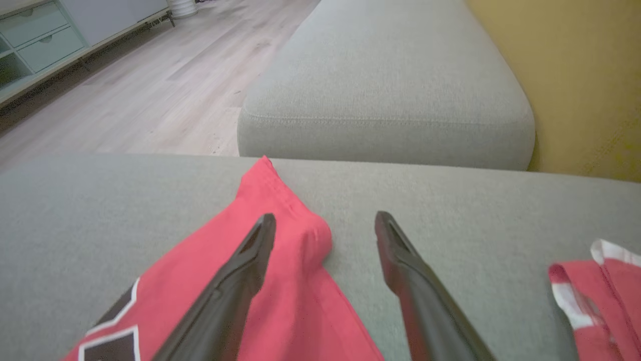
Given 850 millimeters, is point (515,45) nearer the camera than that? Yep.
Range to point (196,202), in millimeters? 274 millimeters.
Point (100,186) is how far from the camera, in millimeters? 319 millimeters.
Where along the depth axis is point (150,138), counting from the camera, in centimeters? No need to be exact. 108 centimeters.
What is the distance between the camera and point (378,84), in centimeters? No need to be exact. 44 centimeters.
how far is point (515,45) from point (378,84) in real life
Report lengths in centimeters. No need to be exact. 36 centimeters.
